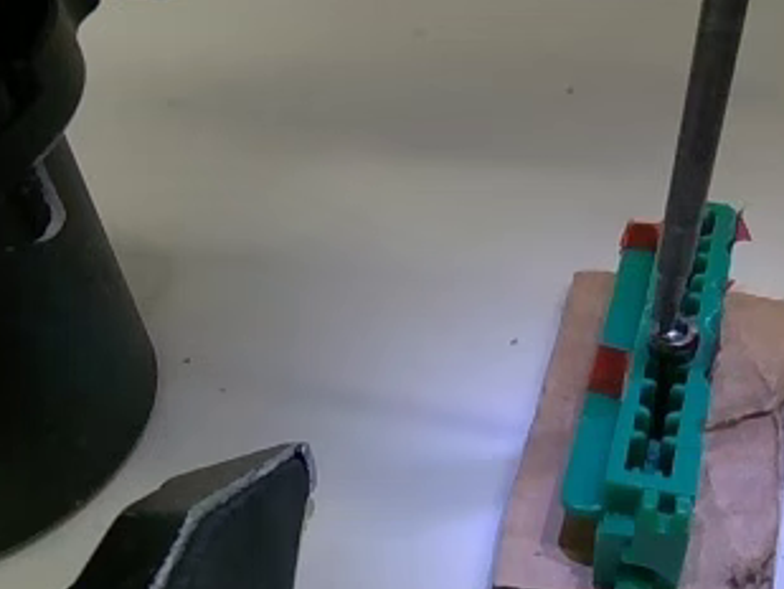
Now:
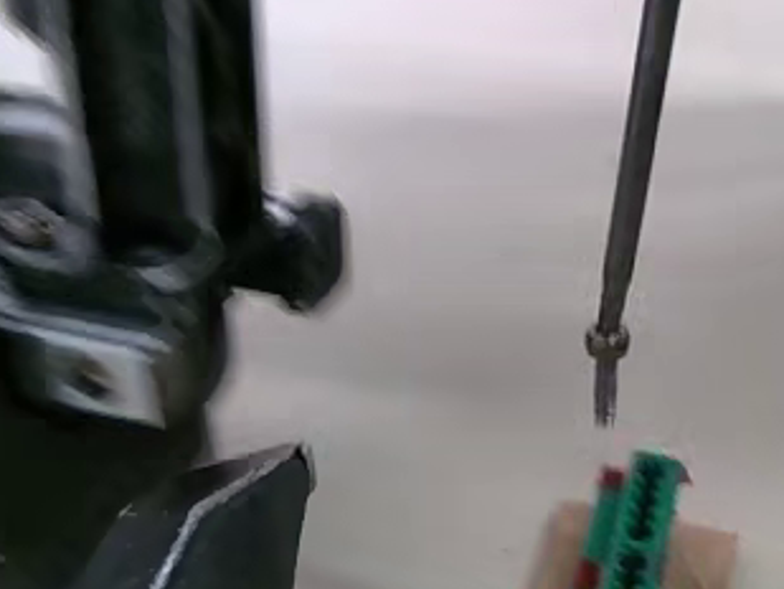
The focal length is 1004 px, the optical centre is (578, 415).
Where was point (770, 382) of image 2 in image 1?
out of view
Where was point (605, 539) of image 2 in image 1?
[634, 321]
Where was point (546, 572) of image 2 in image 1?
[558, 369]
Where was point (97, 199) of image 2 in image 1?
out of view
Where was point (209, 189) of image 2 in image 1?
out of view
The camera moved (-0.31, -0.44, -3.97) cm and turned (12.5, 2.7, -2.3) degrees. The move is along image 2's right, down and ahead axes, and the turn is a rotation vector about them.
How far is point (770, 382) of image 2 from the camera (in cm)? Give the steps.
In image 1: out of view, so can't triangulate
Depth ≈ 20.7 cm
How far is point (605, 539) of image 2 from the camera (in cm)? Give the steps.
In image 1: (634, 321)
Lens distortion: small
Corrected for the turn = (634, 321) rotated by (-12.5, -2.7, 2.3) degrees = (586, 542)
Parallax in x = 586 − 605 = -19 px
Pixels from centre = 586 − 578 = 8 px
Depth = (focal length × move right − pixels from centre × move ahead) / parallax = (1004 × (-0.31) − 8 × (-3.97)) / (-19) = (-311.24 − (-31.76)) / (-19) = -279.48 / (-19) = 14.7 cm
